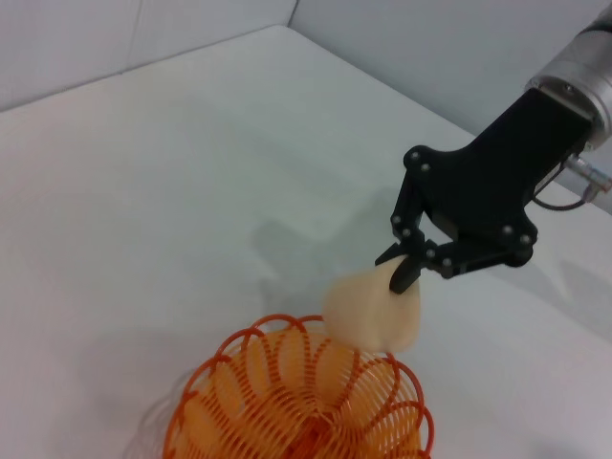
Am I right that point (610, 297) is closer to the camera than point (79, 249), or not?
A) No
B) Yes

A)

In terms of distance from the camera, does point (252, 51) exceed point (369, 165)?
A) No
B) Yes

B)

Compute the depth of point (103, 405) in camera coordinates.
A) 20.4 cm
B) 32.8 cm

B)

Give an estimate of the distance between point (369, 165) and point (141, 258).
A) 33.1 cm
B) 49.8 cm
C) 74.9 cm

A)

What's the straight distance from point (610, 297) over to point (79, 249)?
A) 26.4 cm
B) 56.4 cm

B)

